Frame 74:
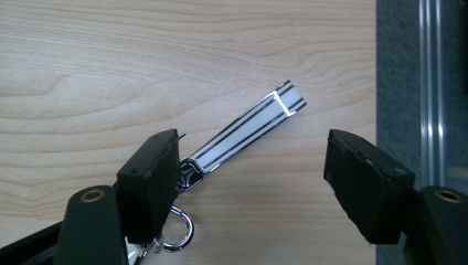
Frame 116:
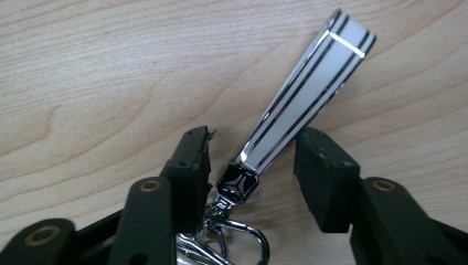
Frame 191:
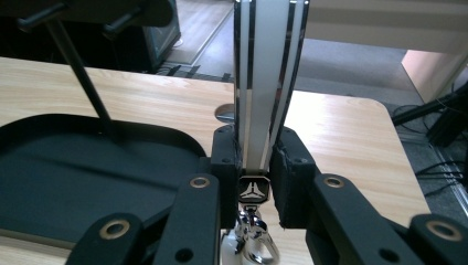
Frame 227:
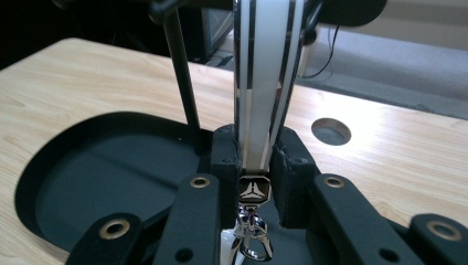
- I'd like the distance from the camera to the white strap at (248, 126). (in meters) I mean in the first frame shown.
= 0.139
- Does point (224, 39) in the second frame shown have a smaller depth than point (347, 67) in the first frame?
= yes
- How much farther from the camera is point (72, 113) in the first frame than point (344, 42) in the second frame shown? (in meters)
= 0.052
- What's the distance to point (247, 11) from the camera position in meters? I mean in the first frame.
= 0.157
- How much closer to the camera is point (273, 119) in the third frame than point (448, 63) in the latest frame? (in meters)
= 1.580
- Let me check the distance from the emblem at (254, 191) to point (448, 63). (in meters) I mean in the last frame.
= 2.221
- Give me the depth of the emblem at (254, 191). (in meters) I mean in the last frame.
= 0.097
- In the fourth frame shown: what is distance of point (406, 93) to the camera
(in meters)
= 1.431
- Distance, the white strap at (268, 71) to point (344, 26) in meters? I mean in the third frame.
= 1.295
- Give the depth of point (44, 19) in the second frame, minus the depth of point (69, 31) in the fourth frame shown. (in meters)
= -1.061
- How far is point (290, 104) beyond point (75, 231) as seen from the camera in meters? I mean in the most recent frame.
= 0.122
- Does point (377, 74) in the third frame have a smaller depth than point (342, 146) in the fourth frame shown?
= no
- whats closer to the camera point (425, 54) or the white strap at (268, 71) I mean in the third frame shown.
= white strap at (268, 71)
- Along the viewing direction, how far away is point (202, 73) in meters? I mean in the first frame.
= 0.151
